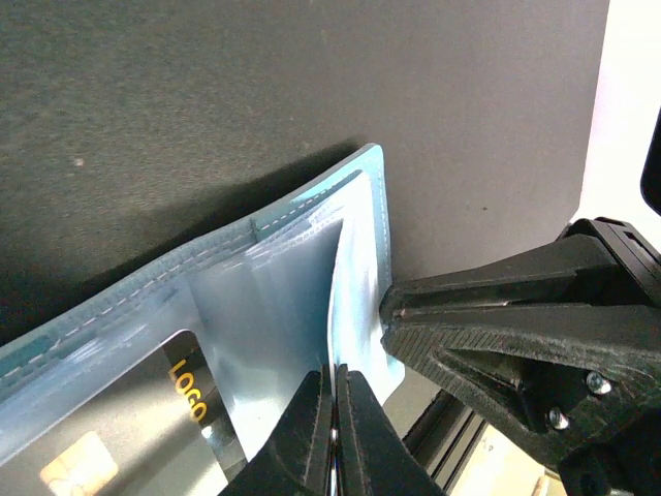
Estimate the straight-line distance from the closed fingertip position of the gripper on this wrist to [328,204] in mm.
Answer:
46

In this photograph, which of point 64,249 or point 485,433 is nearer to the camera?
point 64,249

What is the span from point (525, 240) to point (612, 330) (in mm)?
239

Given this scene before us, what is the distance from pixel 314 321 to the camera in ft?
0.341

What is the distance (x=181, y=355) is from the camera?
81 millimetres

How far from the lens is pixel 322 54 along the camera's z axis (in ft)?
0.358

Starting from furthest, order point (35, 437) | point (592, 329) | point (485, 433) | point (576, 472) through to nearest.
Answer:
point (485, 433), point (576, 472), point (592, 329), point (35, 437)

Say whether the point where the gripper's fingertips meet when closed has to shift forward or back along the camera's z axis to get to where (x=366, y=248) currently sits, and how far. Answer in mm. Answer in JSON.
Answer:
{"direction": "forward", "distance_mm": 22}

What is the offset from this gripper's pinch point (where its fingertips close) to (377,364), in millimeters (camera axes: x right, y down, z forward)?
(15, 6, 45)

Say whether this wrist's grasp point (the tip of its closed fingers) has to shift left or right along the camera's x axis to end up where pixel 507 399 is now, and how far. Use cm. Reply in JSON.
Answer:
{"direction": "right", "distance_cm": 6.0}

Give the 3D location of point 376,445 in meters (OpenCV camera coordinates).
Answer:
(0.007, 0.029, 0.060)

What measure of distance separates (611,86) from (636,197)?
0.524 feet

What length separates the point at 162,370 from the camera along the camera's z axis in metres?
0.078

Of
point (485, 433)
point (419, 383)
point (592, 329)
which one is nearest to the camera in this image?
point (592, 329)

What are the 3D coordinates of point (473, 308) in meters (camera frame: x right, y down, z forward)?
(0.049, 0.020, 0.140)

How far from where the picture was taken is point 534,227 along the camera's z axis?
356 millimetres

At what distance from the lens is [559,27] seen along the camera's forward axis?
308mm

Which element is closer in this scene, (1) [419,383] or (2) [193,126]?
(2) [193,126]

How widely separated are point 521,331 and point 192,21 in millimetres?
113

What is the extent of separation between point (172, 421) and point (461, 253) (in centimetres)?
17.4

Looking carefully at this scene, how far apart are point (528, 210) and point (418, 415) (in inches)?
7.91

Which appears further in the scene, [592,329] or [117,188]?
[592,329]

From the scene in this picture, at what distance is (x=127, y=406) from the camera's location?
73 millimetres

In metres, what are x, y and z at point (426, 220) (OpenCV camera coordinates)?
(0.041, -0.013, 0.177)

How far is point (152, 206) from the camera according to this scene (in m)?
0.079

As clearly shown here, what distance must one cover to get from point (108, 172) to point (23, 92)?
0.054 feet

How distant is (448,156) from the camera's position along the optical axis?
185 millimetres
